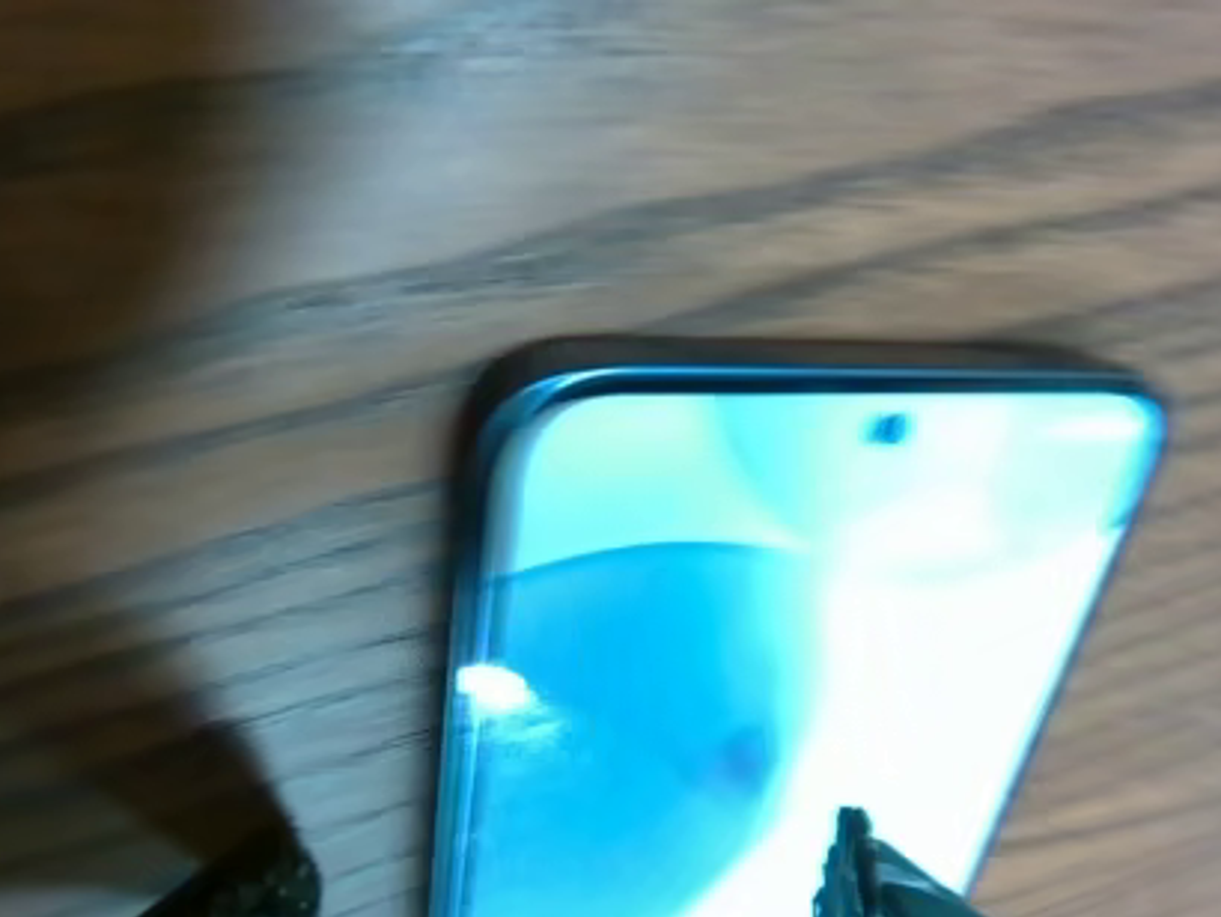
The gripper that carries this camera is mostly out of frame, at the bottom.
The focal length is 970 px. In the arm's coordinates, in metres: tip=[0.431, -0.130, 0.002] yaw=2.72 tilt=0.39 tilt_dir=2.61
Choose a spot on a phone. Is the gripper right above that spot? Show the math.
Phone: at (793, 531)
Spot straight below the gripper: (544, 839)
Offset right in the picture ≈ 0.024 m
Offset up in the picture ≈ 0.033 m
Picture right, in the arm's axes = (cos(yaw), sin(yaw)) = (cos(2.72), sin(2.72)) = (-0.912, 0.409)
Picture up, in the arm's axes = (-sin(yaw), cos(yaw)) = (-0.409, -0.912)
Move = offset right · picture right + offset up · picture up = 0.024 · (-0.912, 0.409) + 0.033 · (-0.409, -0.912) = (-0.035, -0.020) m
New position = tip + move = (0.431, -0.130) + (-0.035, -0.020) = (0.396, -0.150) m
Distance to move = √((-0.035)² + (-0.020)²) = 0.040 m
Lined up (within 0.02 m)? 0.040 ≥ 0.02, so no
